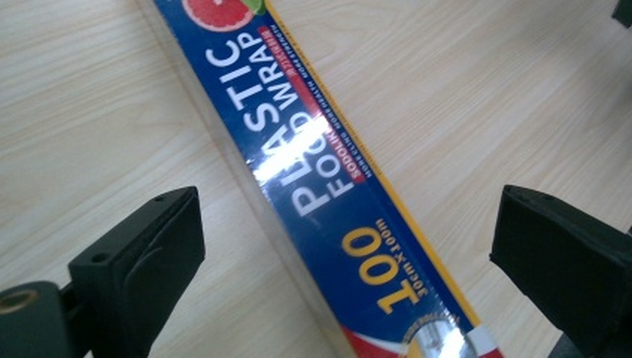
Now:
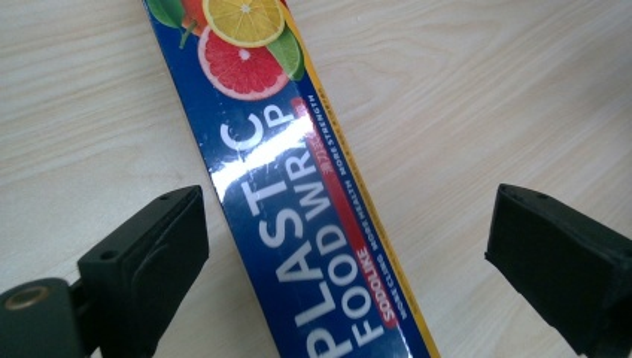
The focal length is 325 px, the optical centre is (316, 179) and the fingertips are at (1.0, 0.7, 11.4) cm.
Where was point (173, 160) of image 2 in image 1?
[175, 111]
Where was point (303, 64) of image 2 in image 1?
[264, 4]
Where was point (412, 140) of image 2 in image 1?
[374, 80]
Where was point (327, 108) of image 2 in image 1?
[287, 34]
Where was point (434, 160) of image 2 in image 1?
[396, 94]
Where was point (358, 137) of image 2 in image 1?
[328, 81]
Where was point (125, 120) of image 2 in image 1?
[132, 84]
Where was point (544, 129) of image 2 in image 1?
[490, 63]
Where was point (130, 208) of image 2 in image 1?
[144, 151]
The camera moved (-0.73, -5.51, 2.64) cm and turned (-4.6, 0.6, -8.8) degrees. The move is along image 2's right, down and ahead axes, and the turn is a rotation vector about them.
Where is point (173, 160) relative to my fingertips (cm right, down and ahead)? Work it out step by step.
In image 1: (175, 111)
Lens distortion: small
Without the rotation = (175, 111) rotated by (4.6, -0.6, 8.8) degrees = (182, 61)
Parallax in y = 61 - 160 = -99 px
Pixels from centre = 61 - 179 = -118 px
Depth = (focal length × move down - pixels from centre × move ahead) / parallax = (325 × (-5.51) - (-118) × 2.64) / (-99) = (-1790.75 - (-311.52)) / (-99) = -1479.23 / (-99) = 14.9 cm
Right of the camera = (x - centre x) × depth / focal length = (173 - 316) × 14.9 / 325 = -6.6 cm
Down from the camera = (y - centre y) × depth / focal length = (160 - 179) × 14.9 / 325 = -0.9 cm
From the fingertips = (right, down, depth) - fingertips = (-6.6, -0.9, 14.9) - (1.0, 0.7, 11.4) = (-7.6, -1.6, 3.5) cm
Is that point where the fingertips would close? no
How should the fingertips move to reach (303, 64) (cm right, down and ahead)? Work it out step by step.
In image 1: (264, 4)
Lens distortion: small
Without the rotation = (264, 4) rotated by (4.6, -0.6, 8.8) degrees = (289, -38)
Parallax in y = -38 - 64 = -102 px
Pixels from centre = -38 - 179 = -217 px
Depth = (focal length × move down - pixels from centre × move ahead) / parallax = (325 × (-5.51) - (-217) × 2.64) / (-102) = (-1790.75 - (-572.88)) / (-102) = -1217.87 / (-102) = 11.9 cm
Right of the camera = (x - centre x) × depth / focal length = (303 - 316) × 11.9 / 325 = -0.5 cm
Down from the camera = (y - centre y) × depth / focal length = (64 - 179) × 11.9 / 325 = -4.2 cm
From the fingertips = (right, down, depth) - fingertips = (-0.5, -4.2, 11.9) - (1.0, 0.7, 11.4) = (-1.5, -4.9, 0.5) cm
Is that point where the fingertips would close? no
